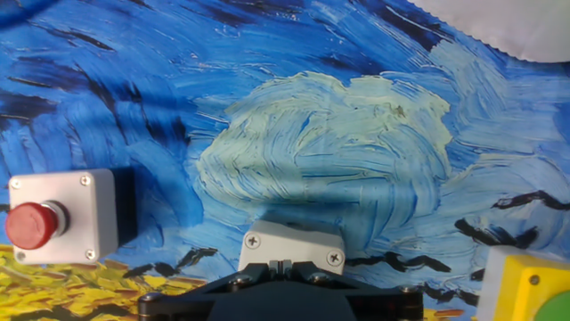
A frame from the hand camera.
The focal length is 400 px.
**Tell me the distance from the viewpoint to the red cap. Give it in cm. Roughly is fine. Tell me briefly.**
I'd estimate 29 centimetres.

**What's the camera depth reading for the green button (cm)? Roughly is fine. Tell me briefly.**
It's about 27 centimetres away.

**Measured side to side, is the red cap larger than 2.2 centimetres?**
Yes

